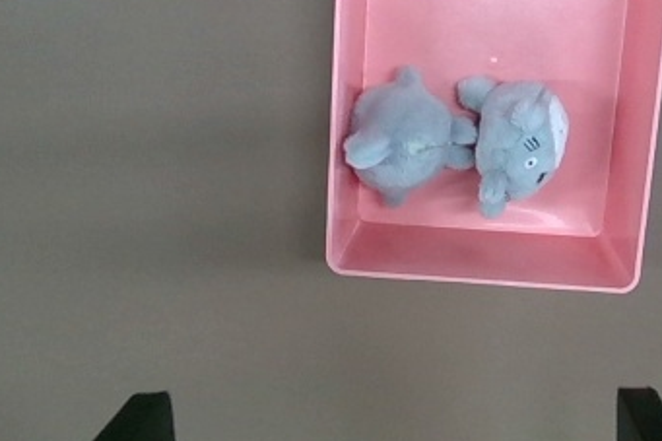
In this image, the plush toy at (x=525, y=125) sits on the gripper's right.
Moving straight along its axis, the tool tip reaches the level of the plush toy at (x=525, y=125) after 41.5 centimetres.
